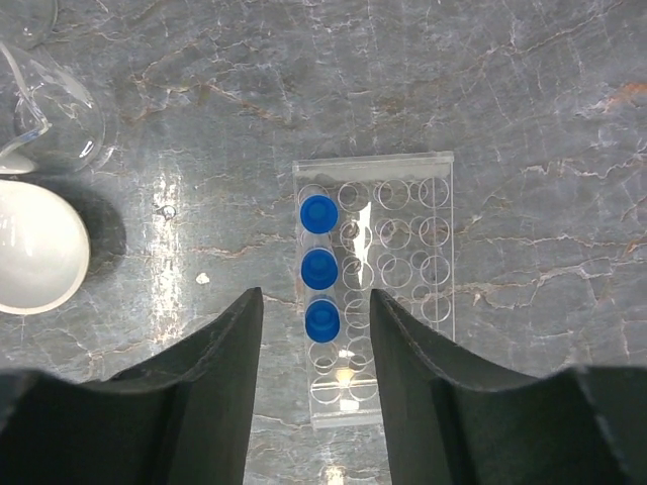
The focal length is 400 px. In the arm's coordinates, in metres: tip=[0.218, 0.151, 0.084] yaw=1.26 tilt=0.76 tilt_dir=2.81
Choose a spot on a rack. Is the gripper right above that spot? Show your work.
Rack: pixel (404, 244)
Where the gripper would land: (316, 298)
Gap right in the picture ≈ 0.050 m
Gap up in the picture ≈ 0.013 m
Picture right, in the arm's axes = (cos(yaw), sin(yaw)) = (cos(1.26), sin(1.26)) = (0.306, 0.952)
Picture up, in the arm's axes = (-sin(yaw), cos(yaw)) = (-0.952, 0.306)
Move = gap right × picture right + gap up × picture up = 0.050 × (0.306, 0.952) + 0.013 × (-0.952, 0.306) = (0.003, 0.052) m
Goal = tip + move = (0.218, 0.151) + (0.003, 0.052) = (0.221, 0.203) m
Length of the move = √(0.003² + 0.052²) = 0.052 m
Lined up (within 0.02 m)? 0.052 ≥ 0.02, so no
